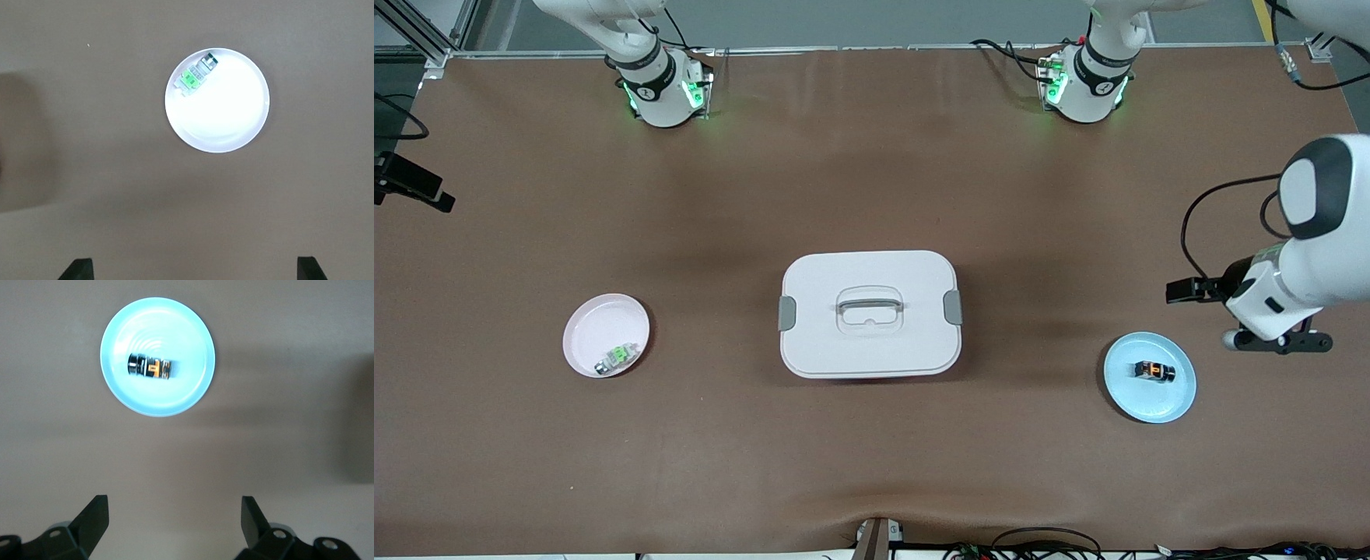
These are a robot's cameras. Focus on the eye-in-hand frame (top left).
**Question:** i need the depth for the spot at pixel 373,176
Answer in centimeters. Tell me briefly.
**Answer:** The z-distance from the camera to the spot at pixel 373,176 is 60.9 centimeters.

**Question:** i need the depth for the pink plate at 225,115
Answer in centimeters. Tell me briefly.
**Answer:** The z-distance from the camera to the pink plate at 225,115 is 61.6 centimeters.

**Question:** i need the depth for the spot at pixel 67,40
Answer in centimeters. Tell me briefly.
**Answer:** The z-distance from the camera to the spot at pixel 67,40 is 63.5 centimeters.

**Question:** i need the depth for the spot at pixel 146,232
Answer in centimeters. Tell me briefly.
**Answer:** The z-distance from the camera to the spot at pixel 146,232 is 67.8 centimeters.

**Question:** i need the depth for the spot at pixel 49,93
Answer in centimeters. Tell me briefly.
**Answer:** The z-distance from the camera to the spot at pixel 49,93 is 65.5 centimeters.

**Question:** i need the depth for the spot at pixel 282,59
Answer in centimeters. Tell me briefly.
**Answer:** The z-distance from the camera to the spot at pixel 282,59 is 59.6 centimeters.

